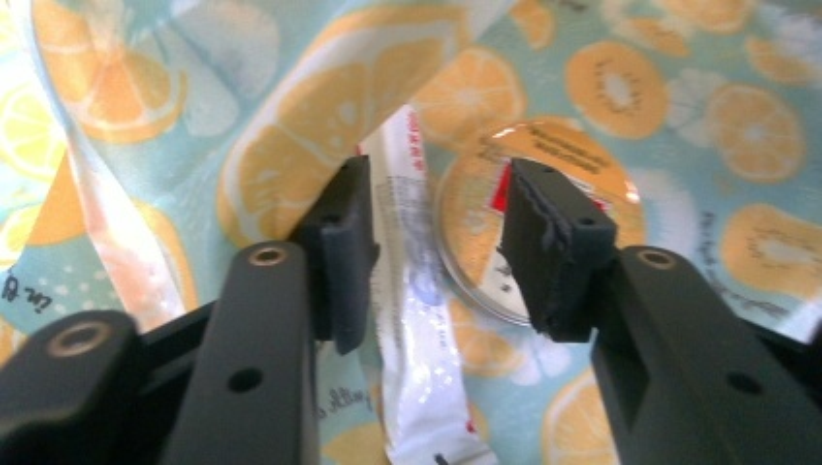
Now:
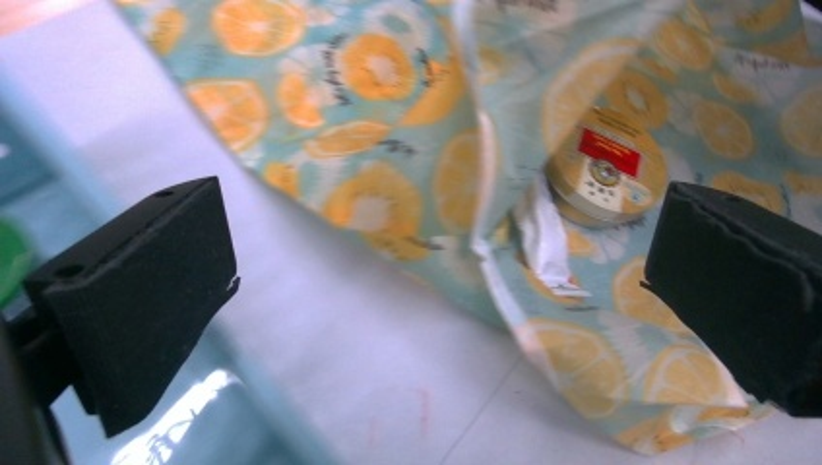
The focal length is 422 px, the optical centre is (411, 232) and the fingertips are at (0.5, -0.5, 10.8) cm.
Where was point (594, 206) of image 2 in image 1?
[501, 307]
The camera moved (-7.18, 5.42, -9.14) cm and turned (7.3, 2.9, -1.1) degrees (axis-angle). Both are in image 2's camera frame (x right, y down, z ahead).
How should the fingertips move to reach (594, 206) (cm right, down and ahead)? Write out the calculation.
Same point in image 1: (501, 307)
Lens distortion: small
Corrected for the turn = (501, 307) rotated by (-7.3, -2.9, 1.1) degrees = (479, 365)
Disparity in y = 365 − 206 = 159 px
Pixels from centre = 365 − 232 = 133 px
Depth = (focal length × move down − pixels from centre × move ahead) / disparity = (422 × 5.42 − 133 × (-9.14)) / 159 = (2287.24 − (-1215.62)) / 159 = 3502.86 / 159 = 22.0 cm
Right of the camera = (x − centre x) × depth / focal length = (594 − 411) × 22.0 / 422 = 9.5 cm
Down from the camera = (y − centre y) × depth / focal length = (206 − 232) × 22.0 / 422 = -1.4 cm
From the fingertips = (right, down, depth) − fingertips = (9.5, -1.4, 22.0) − (0.5, -0.5, 10.8) = (9.0, -0.9, 11.2) cm
Would closing now pinch that exact spot? no
